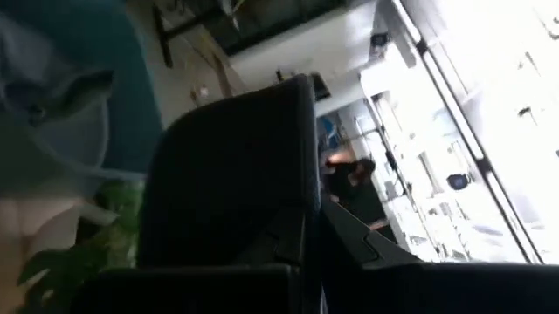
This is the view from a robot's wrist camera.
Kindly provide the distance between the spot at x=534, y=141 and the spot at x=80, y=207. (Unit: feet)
11.2 feet

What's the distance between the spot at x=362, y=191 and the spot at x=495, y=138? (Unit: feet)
4.8 feet

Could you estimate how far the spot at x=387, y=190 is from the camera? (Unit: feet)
14.7 feet

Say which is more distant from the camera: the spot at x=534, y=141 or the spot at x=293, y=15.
the spot at x=293, y=15

